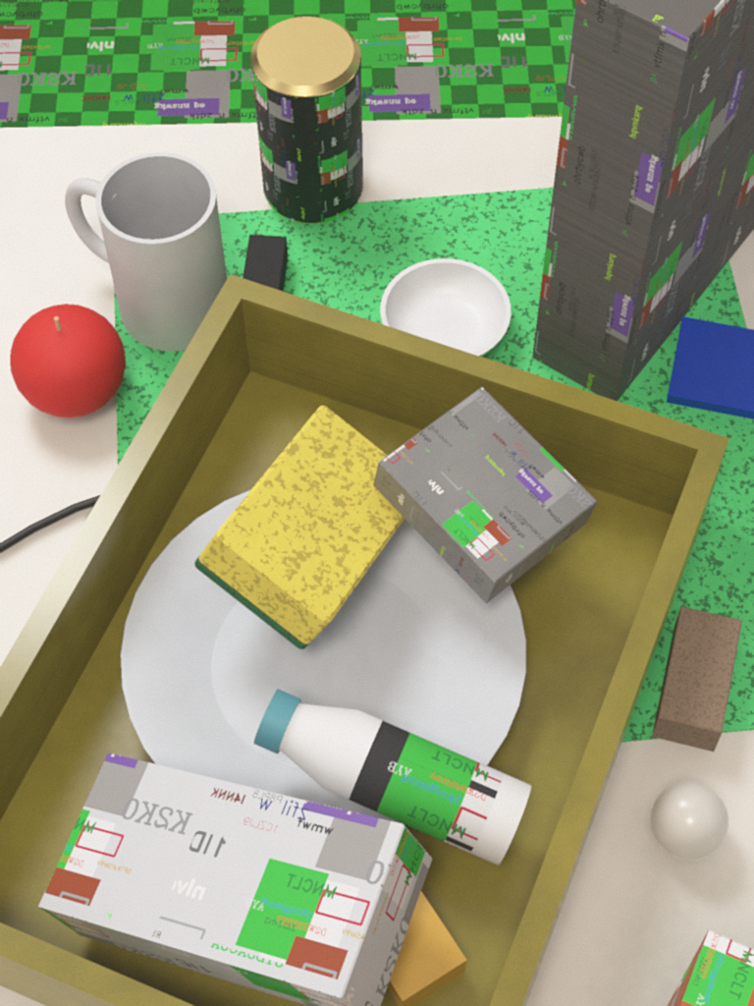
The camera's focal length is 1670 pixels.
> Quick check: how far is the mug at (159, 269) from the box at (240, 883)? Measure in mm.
~372 millimetres
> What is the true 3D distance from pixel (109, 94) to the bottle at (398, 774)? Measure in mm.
~1449 millimetres
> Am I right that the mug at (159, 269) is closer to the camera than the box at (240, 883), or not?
No
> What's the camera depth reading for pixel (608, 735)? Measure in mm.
~819 millimetres
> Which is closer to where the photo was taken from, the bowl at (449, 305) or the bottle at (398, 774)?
The bottle
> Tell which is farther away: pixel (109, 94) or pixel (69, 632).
Pixel (109, 94)
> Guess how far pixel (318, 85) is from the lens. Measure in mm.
~983 millimetres
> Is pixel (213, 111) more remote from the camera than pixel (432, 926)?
Yes
